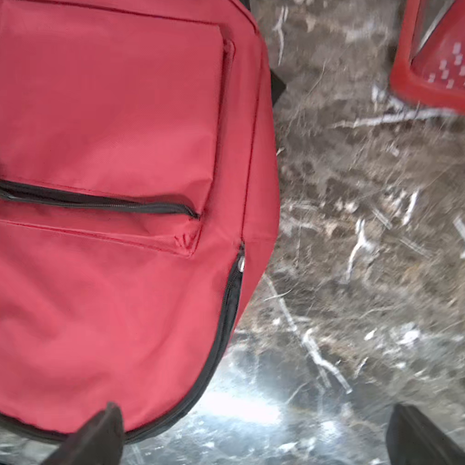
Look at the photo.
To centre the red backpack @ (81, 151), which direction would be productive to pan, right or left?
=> Left
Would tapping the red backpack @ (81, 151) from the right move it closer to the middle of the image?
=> No
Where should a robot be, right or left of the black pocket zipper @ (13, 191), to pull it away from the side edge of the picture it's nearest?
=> Right
